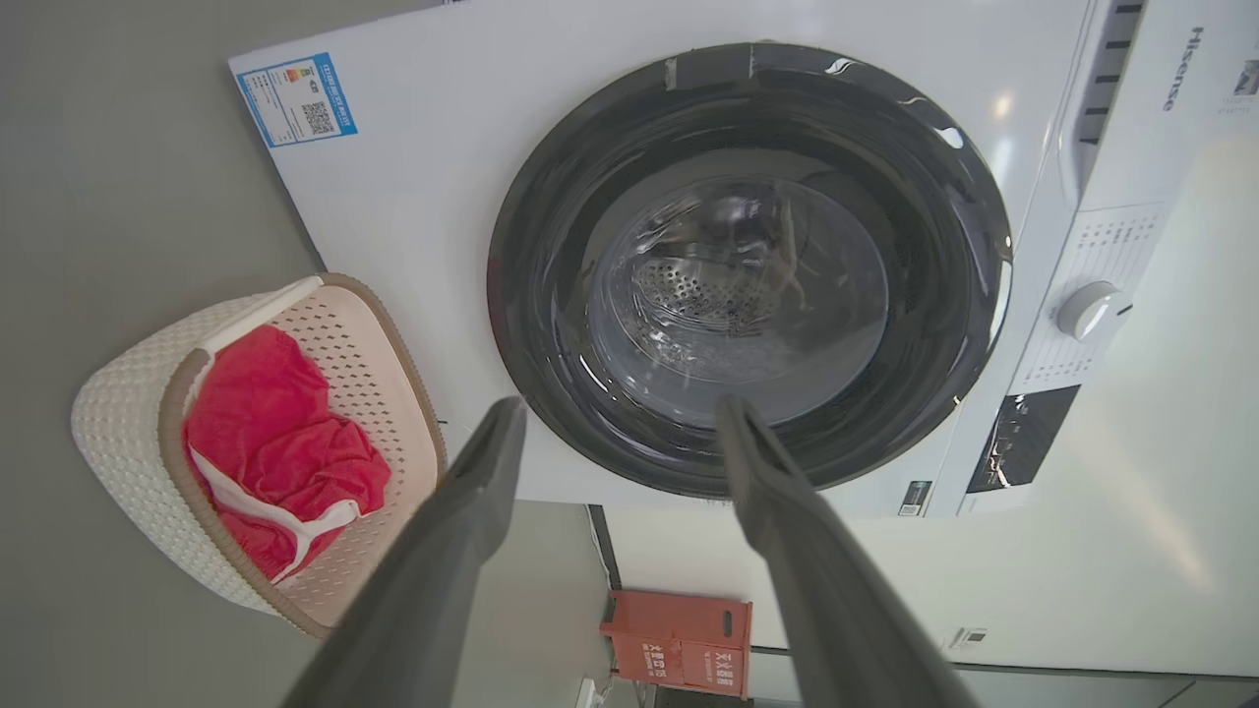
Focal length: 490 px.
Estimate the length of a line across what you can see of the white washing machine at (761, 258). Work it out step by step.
True size ≈ 87.1 cm
Edges: (323, 258), (1147, 258)
Size in the image = 1147 − 323 = 824 px
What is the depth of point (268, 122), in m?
0.486
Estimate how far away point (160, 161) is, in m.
0.419
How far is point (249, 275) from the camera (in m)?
0.503
